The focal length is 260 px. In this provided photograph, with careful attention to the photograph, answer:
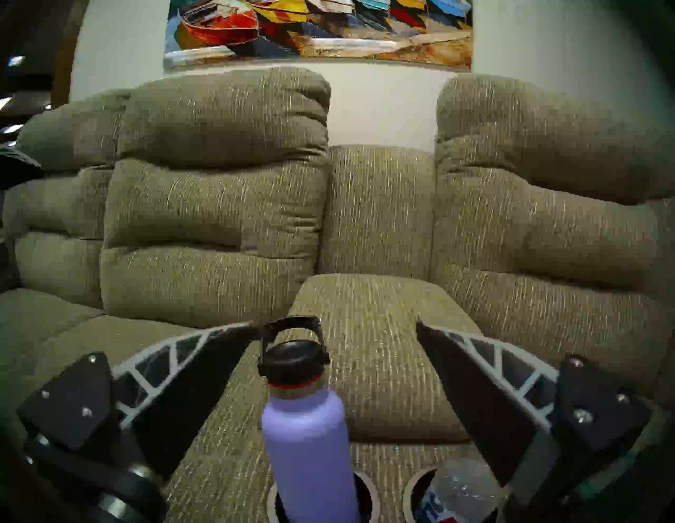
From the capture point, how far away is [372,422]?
0.879 feet

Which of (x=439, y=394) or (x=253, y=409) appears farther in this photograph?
(x=253, y=409)

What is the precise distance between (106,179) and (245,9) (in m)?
0.80

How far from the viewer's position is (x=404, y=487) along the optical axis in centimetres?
22.6

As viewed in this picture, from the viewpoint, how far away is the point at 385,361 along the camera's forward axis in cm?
29.8

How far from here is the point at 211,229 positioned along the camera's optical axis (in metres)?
0.58

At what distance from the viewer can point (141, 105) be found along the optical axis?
0.56m

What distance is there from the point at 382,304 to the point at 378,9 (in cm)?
101.6

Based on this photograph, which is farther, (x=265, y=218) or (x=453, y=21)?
(x=453, y=21)

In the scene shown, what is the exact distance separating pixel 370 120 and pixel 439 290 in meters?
0.68

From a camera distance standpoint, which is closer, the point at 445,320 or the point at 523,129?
the point at 445,320

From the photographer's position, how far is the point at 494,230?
513mm

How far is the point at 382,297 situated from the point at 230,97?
545 millimetres

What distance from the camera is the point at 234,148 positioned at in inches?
22.51

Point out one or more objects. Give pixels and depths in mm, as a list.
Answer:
- cup holder (408,492): 219 mm

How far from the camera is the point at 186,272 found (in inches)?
22.54

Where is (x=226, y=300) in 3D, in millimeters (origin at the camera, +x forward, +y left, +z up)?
(555, 237, -97)

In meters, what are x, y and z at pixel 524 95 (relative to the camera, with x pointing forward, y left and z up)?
(0.477, -0.422, 0.356)
